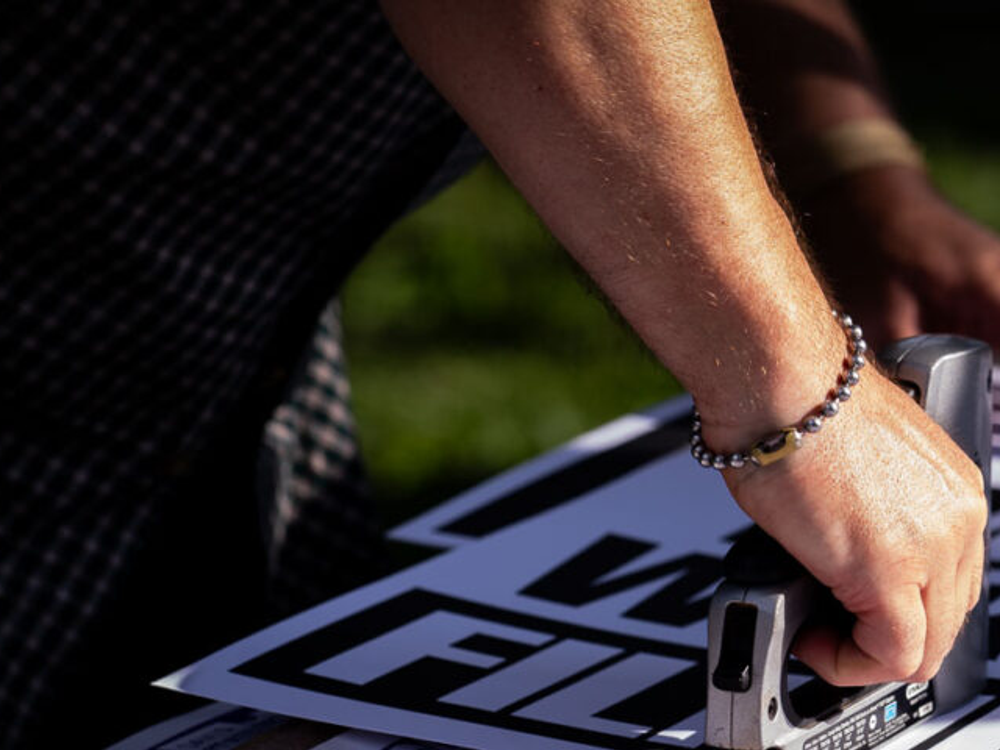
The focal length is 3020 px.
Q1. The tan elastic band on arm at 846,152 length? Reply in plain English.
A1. It comes to about 6.0 centimeters.

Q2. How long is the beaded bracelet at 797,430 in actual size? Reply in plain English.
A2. Estimated 6.4 centimeters.

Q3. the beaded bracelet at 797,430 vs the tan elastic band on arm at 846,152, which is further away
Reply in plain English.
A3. the tan elastic band on arm

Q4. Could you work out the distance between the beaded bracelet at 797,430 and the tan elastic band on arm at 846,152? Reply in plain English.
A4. Around 39.5 centimeters, point to point.

